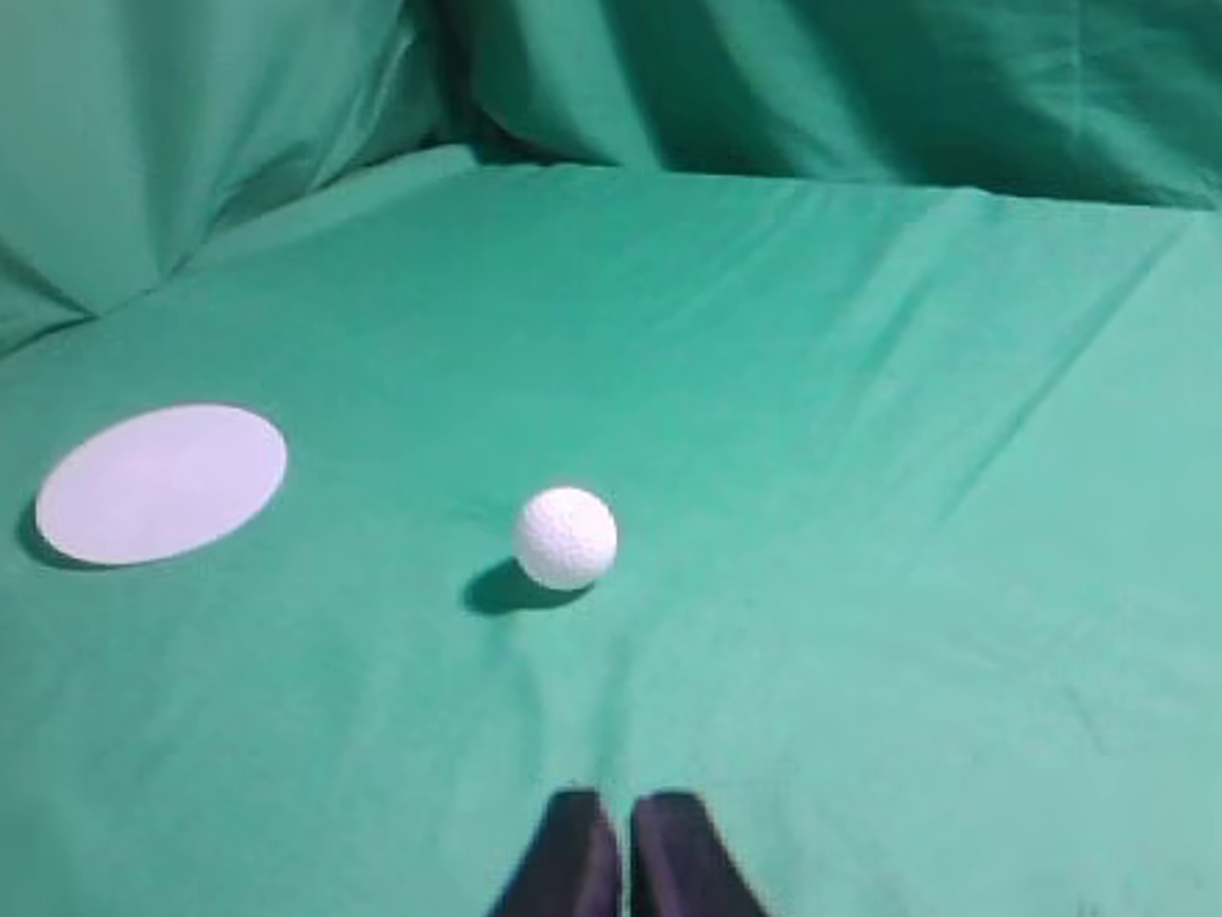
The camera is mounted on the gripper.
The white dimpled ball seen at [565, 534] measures 4.0 centimeters across.
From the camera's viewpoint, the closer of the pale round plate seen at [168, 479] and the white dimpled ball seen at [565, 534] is the white dimpled ball.
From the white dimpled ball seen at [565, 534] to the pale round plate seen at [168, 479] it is 25.5 centimeters.
